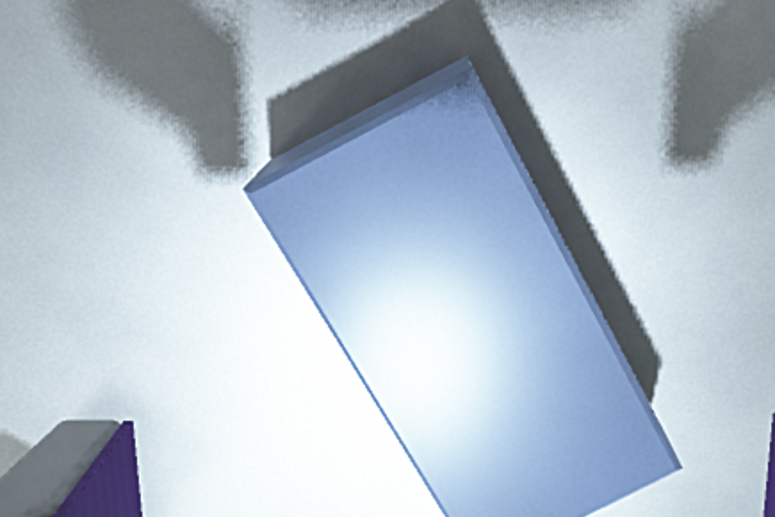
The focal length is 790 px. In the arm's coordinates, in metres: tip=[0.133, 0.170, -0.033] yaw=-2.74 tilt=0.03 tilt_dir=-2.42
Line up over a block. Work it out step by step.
Block: pixel (464, 314)
Going straight down, the gripper lands at: (450, 338)
Offset right in the picture ≈ 0.003 m
Offset up in the picture ≈ 0.004 m
Picture right, in the arm's axes = (cos(yaw), sin(yaw)) = (cos(-2.74), sin(-2.74)) = (-0.920, -0.391)
Picture up, in the arm's axes = (-sin(yaw), cos(yaw)) = (0.391, -0.920)
Move = offset right × picture right + offset up × picture up = 0.003 × (-0.920, -0.391) + 0.004 × (0.391, -0.920) = (-0.001, -0.005) m
Target = tip + move = (0.133, 0.170) + (-0.001, -0.005) = (0.132, 0.165) m
Distance to move = √((-0.001)² + (-0.005)²) = 0.005 m
Lined up to begin with (within 0.02 m)? 0.005 < 0.02, so yes
